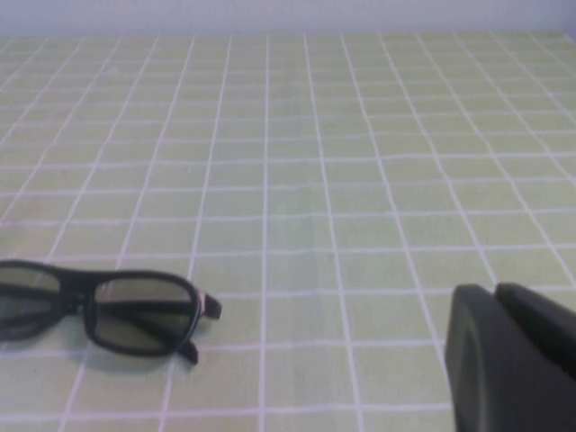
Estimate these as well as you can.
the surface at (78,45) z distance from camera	77 cm.
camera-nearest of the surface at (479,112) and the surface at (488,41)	The surface at (479,112).
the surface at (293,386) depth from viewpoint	30 cm.
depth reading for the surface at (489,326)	10 cm.
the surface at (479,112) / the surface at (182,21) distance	40 cm.
